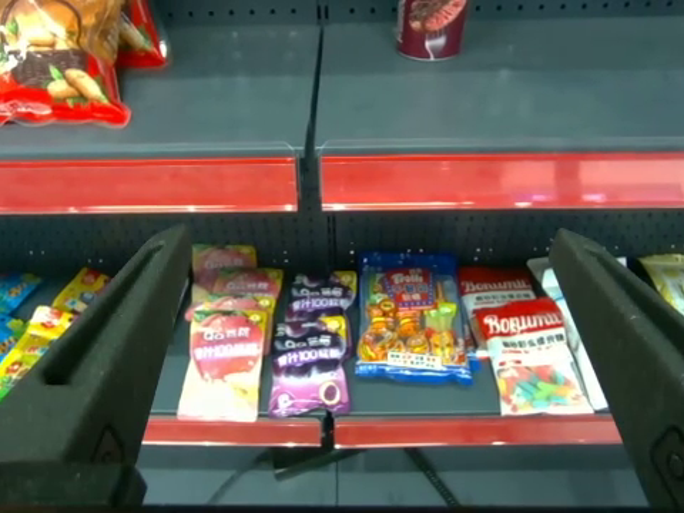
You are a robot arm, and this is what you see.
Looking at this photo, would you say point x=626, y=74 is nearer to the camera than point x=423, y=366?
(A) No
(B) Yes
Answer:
B
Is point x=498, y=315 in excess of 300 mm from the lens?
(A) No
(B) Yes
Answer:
B
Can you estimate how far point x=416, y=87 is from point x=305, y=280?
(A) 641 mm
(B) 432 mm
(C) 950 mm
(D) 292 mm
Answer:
B
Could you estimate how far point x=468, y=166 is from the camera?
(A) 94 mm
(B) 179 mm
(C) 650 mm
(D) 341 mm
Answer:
D
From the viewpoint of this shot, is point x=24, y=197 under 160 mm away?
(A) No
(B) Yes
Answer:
A
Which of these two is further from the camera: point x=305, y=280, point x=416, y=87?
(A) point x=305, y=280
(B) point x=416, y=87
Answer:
A
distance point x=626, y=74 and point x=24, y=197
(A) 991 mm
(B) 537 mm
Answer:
B
